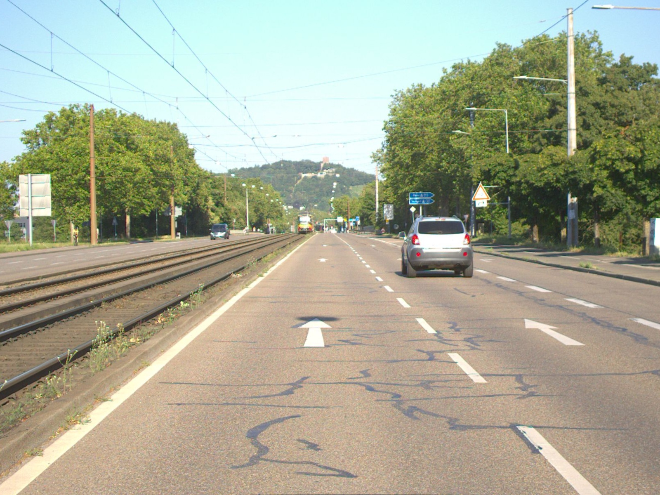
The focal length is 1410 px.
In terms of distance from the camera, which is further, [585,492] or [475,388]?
[475,388]

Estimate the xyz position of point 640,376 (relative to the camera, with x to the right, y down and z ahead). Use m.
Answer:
(3.06, 1.26, 13.89)

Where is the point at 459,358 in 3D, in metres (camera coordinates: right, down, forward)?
(1.42, 1.22, 15.57)

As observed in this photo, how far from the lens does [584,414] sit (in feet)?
36.3

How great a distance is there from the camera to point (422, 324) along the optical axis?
66.7ft

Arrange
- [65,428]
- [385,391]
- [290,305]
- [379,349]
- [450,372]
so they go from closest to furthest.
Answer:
[65,428], [385,391], [450,372], [379,349], [290,305]

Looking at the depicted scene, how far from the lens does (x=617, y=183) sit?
201ft

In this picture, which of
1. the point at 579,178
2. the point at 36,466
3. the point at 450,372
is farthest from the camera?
the point at 579,178

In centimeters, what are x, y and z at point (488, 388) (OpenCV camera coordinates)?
(144, 127, 1285)

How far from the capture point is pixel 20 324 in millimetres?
22177

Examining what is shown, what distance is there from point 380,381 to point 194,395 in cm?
202

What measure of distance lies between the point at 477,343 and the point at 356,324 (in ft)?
10.4

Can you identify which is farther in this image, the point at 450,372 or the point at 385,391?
the point at 450,372

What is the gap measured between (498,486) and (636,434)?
7.23 ft

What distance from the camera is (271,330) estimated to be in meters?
19.2

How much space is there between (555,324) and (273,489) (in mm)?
12683

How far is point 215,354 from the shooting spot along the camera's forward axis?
15.8m

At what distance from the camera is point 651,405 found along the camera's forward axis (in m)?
11.7

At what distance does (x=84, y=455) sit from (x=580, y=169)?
175 ft

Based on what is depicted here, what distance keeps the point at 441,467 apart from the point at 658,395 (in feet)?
13.9

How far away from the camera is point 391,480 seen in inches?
327

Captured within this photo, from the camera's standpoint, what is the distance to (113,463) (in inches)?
347

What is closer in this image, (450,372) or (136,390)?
(136,390)
